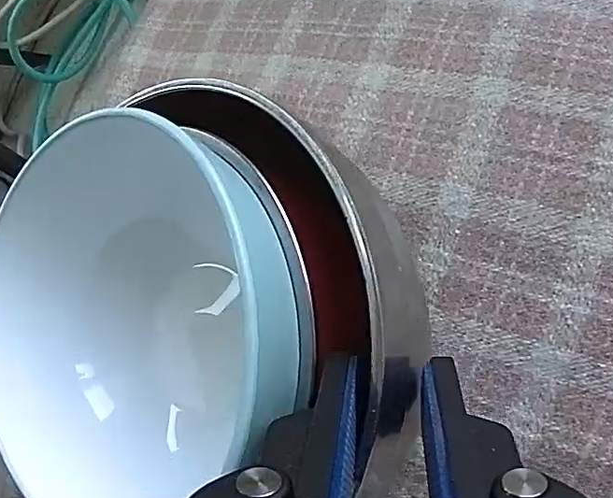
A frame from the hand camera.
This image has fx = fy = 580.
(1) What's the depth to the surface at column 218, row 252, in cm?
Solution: 15.7 cm.
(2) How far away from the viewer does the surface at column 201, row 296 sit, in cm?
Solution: 16.3 cm.
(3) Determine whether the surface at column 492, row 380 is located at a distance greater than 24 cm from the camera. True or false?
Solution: False.
